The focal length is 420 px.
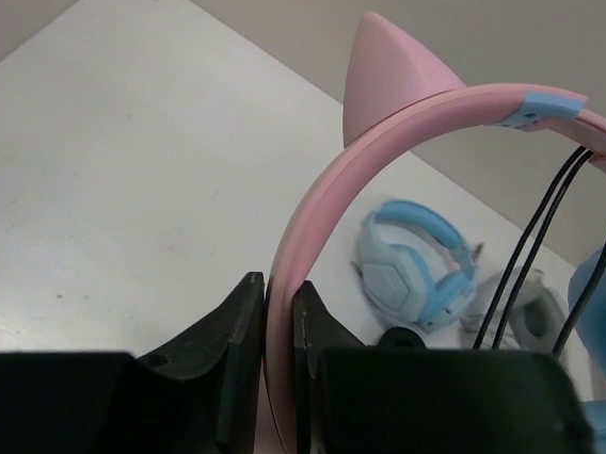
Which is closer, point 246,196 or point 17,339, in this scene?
point 17,339

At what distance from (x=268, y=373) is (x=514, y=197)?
841 mm

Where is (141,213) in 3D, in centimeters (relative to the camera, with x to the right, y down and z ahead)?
(-19.8, -1.6, 50.9)

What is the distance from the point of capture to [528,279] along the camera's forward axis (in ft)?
2.19

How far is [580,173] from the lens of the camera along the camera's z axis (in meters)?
0.76

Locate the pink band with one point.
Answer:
(381, 140)

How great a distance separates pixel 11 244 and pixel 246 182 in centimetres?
29.7

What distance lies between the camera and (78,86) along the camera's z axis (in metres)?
0.54

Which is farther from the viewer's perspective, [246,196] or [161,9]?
[161,9]

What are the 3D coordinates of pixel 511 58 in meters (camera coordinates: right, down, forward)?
(0.316, -0.256, 0.643)

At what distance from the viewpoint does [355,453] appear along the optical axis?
0.100 ft

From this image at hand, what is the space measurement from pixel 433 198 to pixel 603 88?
0.993 feet

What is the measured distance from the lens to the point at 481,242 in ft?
2.65

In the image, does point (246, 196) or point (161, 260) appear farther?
point (246, 196)

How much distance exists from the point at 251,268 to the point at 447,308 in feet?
0.90

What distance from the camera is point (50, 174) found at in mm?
477

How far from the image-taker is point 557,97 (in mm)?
138

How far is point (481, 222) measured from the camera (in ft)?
2.75
